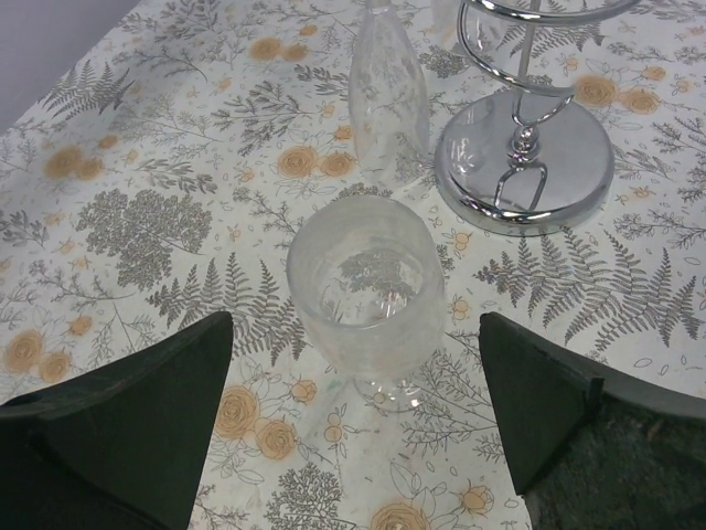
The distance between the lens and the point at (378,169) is 14.7 inches.
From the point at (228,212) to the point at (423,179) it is 7.3 inches.
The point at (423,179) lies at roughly 15.4 inches from the camera.
